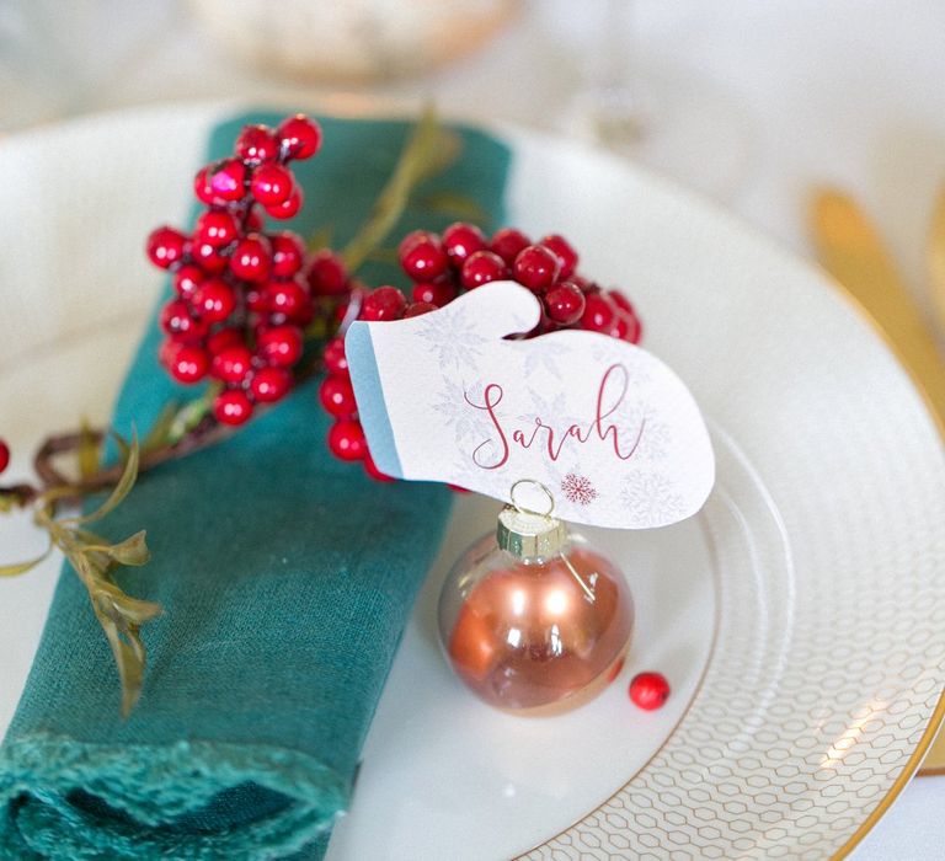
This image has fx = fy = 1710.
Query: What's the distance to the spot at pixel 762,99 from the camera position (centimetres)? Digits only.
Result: 60.6
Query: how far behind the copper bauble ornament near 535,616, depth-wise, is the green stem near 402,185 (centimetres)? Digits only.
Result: 10.0
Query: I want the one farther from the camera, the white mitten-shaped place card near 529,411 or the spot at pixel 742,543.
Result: spot at pixel 742,543
